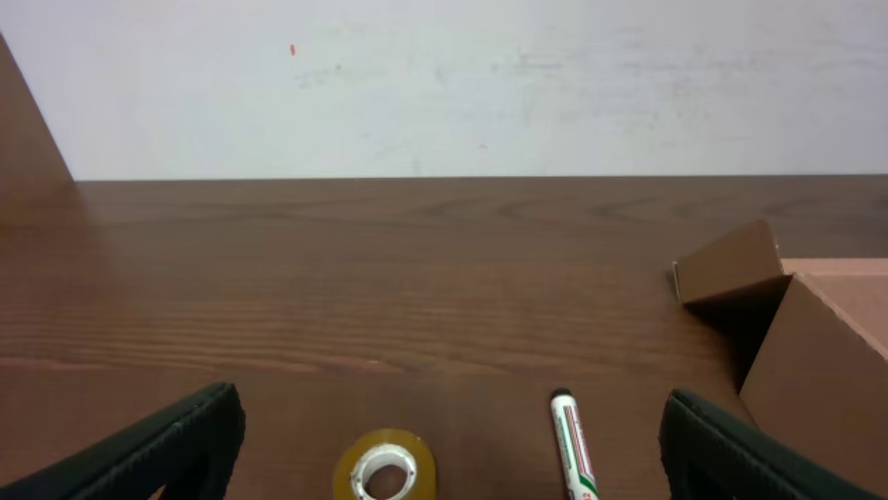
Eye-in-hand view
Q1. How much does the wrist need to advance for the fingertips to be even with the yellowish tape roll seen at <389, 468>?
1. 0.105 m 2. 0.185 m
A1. 1.

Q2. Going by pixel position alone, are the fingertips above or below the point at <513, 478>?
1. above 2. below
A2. 1.

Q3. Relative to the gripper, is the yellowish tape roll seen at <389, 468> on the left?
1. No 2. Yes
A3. 2.

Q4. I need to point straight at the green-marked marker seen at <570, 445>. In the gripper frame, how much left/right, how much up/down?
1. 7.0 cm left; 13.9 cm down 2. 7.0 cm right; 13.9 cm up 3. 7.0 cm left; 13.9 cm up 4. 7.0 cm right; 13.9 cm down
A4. 4.

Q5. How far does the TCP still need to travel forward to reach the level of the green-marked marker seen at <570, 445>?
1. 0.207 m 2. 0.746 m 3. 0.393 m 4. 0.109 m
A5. 4.

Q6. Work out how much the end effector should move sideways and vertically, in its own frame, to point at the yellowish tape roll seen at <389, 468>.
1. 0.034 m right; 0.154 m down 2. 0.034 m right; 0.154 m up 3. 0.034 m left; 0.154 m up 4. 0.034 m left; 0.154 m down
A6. 4.

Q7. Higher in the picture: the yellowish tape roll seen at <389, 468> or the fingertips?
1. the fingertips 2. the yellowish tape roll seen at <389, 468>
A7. 1.

